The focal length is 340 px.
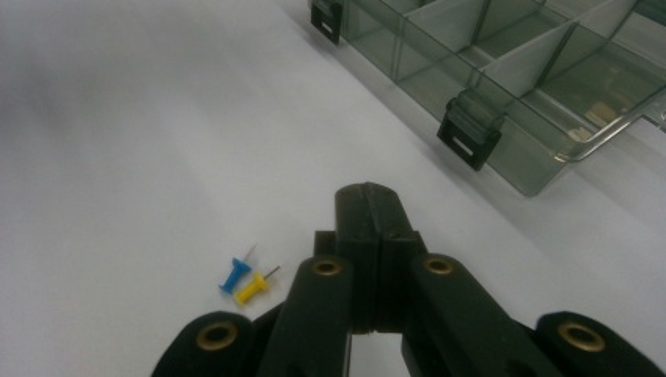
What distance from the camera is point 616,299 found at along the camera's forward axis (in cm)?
13.3

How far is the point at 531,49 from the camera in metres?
0.153

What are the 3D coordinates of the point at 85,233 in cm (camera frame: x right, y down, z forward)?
(-11.1, 2.0, 15.2)

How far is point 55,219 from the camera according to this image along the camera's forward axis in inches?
6.16

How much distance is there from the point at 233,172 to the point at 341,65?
0.095 m

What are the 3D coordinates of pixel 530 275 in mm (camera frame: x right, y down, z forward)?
(80, 36, 138)

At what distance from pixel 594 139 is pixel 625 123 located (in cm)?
2.3

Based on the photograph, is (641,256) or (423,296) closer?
(423,296)

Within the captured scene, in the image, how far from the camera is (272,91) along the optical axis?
0.197 meters

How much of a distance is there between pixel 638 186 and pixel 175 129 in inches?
9.11

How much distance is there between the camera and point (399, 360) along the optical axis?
0.405 ft

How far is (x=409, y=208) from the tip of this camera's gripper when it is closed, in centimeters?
5.1

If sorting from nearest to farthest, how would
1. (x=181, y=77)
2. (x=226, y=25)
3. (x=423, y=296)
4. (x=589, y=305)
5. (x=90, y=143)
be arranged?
(x=423, y=296)
(x=589, y=305)
(x=90, y=143)
(x=181, y=77)
(x=226, y=25)

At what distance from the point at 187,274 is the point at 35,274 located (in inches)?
2.55

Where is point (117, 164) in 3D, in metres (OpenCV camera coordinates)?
(-0.109, -0.012, 0.172)

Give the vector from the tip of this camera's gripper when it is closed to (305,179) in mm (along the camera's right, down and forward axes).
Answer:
(-22, -11, 53)

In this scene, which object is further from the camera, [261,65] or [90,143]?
[261,65]

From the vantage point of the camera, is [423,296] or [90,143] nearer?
[423,296]

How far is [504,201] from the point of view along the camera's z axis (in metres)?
0.156

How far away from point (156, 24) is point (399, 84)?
0.174m

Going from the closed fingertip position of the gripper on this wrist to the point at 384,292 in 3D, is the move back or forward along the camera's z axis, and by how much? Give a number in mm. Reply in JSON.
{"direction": "back", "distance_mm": 36}

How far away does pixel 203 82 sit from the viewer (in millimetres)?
203

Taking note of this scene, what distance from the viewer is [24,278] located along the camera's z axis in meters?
0.142

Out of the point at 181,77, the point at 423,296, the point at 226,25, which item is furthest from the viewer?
the point at 226,25

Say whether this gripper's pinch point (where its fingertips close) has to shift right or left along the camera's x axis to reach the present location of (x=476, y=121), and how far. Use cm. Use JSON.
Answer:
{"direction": "right", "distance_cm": 5.2}

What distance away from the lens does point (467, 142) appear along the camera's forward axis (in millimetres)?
156

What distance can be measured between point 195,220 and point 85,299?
5.2cm
